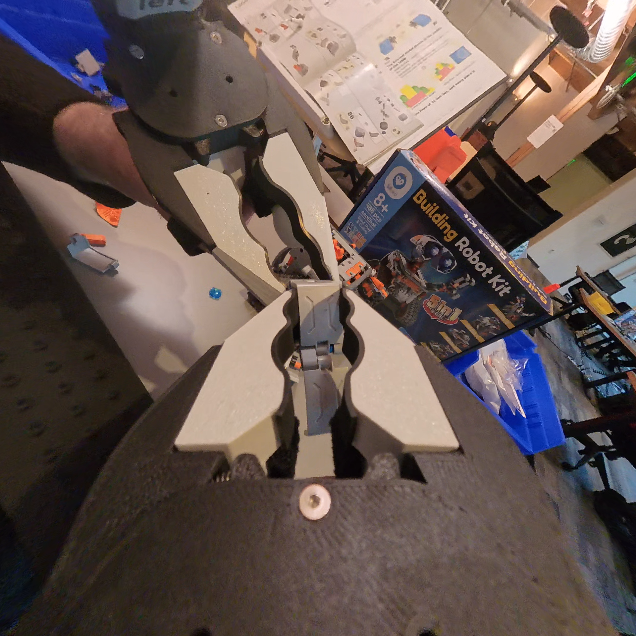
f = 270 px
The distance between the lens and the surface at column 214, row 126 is 14cm.
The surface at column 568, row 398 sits 312cm from the camera.
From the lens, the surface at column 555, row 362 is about 355cm away.
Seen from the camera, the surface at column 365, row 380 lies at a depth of 8cm.
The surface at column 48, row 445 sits 19cm from the camera.
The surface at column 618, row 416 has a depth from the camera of 174cm.
